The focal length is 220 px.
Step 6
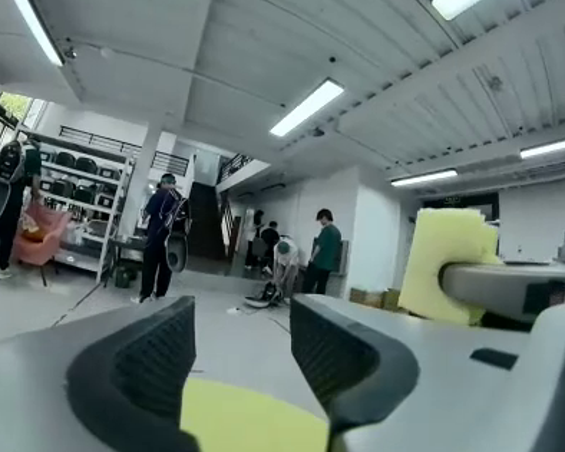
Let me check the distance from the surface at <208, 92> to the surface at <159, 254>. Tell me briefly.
Roughly 7.0 feet in a straight line.
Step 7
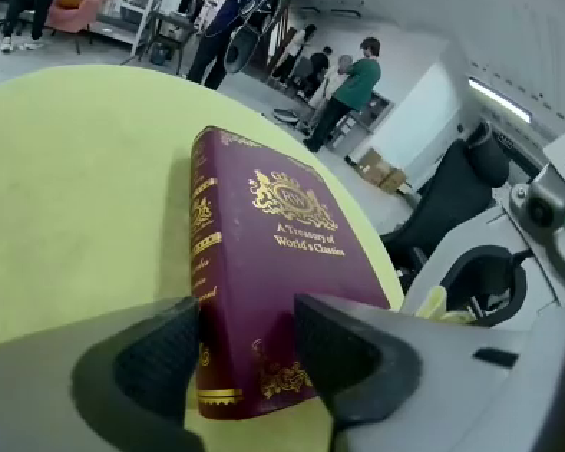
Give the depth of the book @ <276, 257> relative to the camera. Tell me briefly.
The camera is 0.4 feet from the book @ <276, 257>.
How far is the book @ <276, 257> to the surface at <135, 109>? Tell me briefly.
About 0.8 feet apart.
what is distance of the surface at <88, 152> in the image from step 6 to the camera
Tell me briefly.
Close to 7.2 feet.
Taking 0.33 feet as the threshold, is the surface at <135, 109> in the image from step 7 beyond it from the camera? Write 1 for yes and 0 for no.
1
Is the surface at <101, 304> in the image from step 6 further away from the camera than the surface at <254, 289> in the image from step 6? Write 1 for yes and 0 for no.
0
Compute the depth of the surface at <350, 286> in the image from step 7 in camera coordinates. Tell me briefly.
Estimated at 0.5 feet.
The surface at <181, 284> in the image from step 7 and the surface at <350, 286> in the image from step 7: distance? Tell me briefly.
They're about 0.4 feet apart.
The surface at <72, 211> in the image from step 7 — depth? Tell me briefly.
Maybe 0.3 feet.
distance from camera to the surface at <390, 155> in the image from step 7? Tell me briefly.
Around 12.1 feet.
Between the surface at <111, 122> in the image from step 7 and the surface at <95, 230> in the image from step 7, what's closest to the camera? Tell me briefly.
Closer: the surface at <95, 230> in the image from step 7
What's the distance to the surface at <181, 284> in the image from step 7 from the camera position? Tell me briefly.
Looks like 0.4 feet.
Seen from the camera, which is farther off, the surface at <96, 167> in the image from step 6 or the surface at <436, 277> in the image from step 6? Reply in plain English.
Looks like the surface at <96, 167> in the image from step 6.
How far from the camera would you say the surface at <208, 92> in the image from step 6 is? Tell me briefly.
Approximately 7.6 feet.
